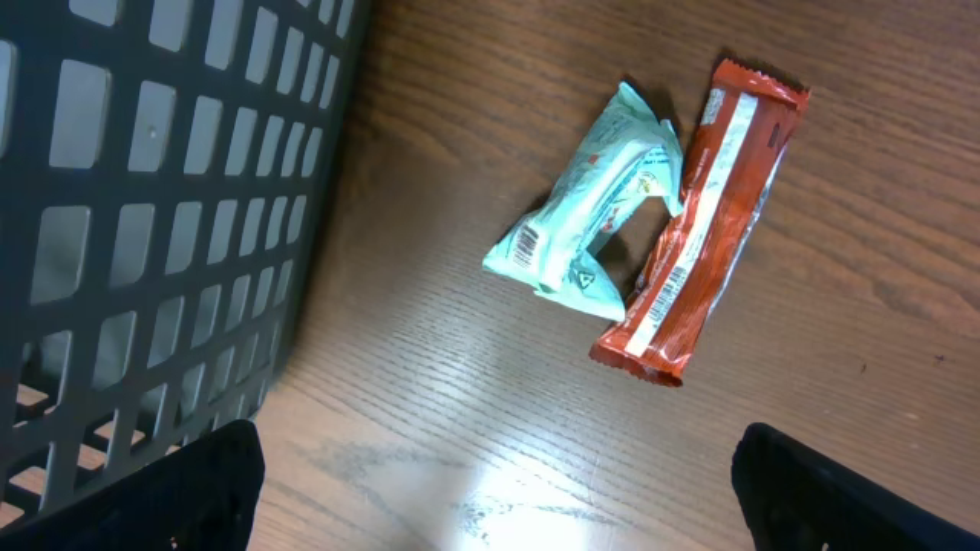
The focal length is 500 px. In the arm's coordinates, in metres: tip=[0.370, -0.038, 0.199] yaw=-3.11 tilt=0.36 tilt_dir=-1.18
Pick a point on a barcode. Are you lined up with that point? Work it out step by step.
Barcode: pixel (525, 236)
Going straight down, the gripper lands at: (538, 291)
Error right in the image ~ -0.005 m
Error up in the image ~ 0.035 m
Image right, in the arm's axes = (cos(yaw), sin(yaw)) = (cos(-3.11), sin(-3.11)) = (-1.000, -0.032)
Image up, in the arm's axes = (-sin(yaw), cos(yaw)) = (0.032, -1.000)
Move = error right * image right + error up * image up = -0.005 * (-1.000, -0.032) + 0.035 * (0.032, -1.000) = (0.006, -0.035) m
Target = tip + move = (0.370, -0.038) + (0.006, -0.035) = (0.376, -0.073) m
Distance to move = sqrt(0.006**2 + (-0.035)**2) = 0.036 m
Lined up (within 0.02 m)? 0.036 >= 0.02, so no
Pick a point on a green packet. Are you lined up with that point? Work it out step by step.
Green packet: pixel (623, 167)
Going straight down, the gripper lands at: (538, 291)
Error right in the image ~ 0.042 m
Error up in the image ~ 0.069 m
Image right, in the arm's axes = (cos(yaw), sin(yaw)) = (cos(-3.11), sin(-3.11)) = (-1.000, -0.032)
Image up, in the arm's axes = (-sin(yaw), cos(yaw)) = (0.032, -1.000)
Move = error right * image right + error up * image up = 0.042 * (-1.000, -0.032) + 0.069 * (0.032, -1.000) = (-0.040, -0.070) m
Target = tip + move = (0.370, -0.038) + (-0.040, -0.070) = (0.330, -0.108) m
Distance to move = sqrt((-0.040)**2 + (-0.070)**2) = 0.081 m
Lined up (within 0.02 m)? 0.081 >= 0.02, so no
